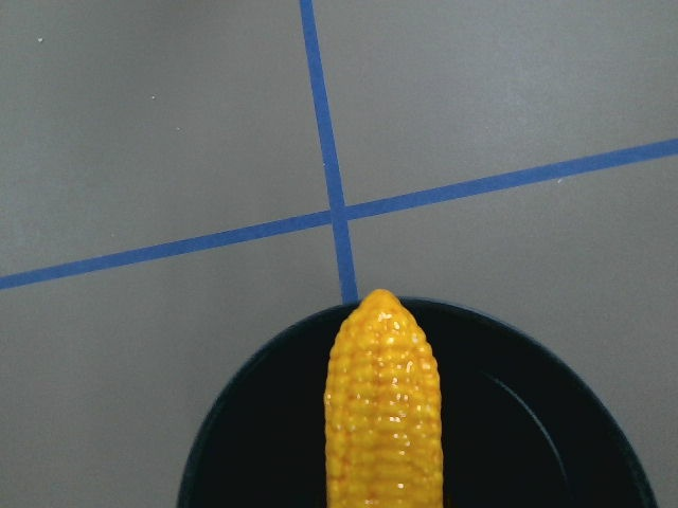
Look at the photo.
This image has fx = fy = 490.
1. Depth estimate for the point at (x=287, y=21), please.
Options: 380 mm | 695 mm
380 mm
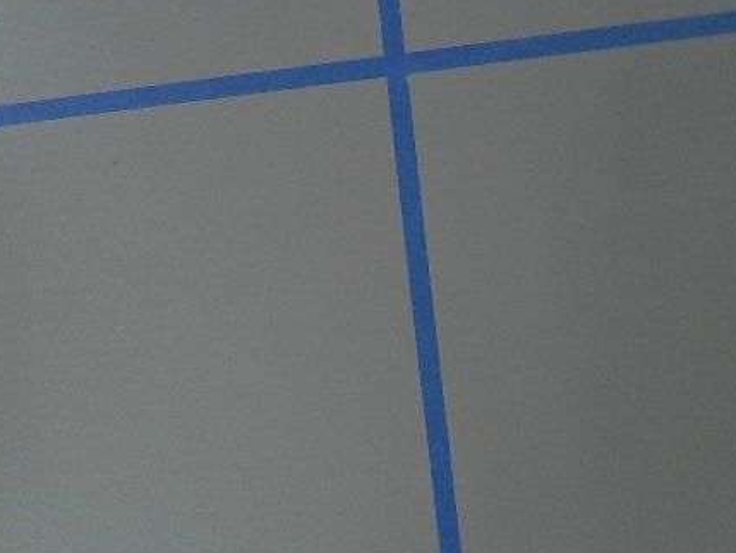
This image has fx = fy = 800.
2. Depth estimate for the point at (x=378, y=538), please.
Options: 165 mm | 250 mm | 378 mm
378 mm
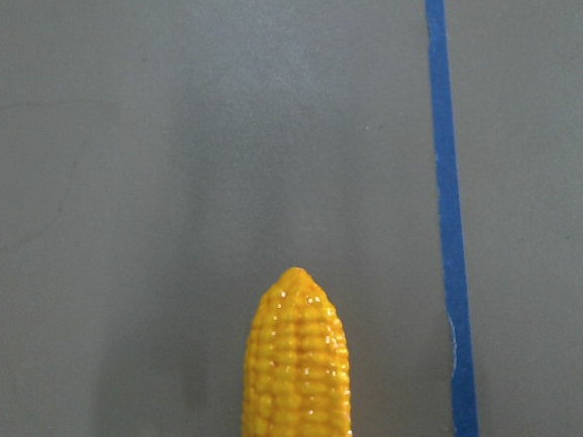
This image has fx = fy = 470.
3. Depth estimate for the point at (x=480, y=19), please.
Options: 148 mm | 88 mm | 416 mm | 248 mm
248 mm
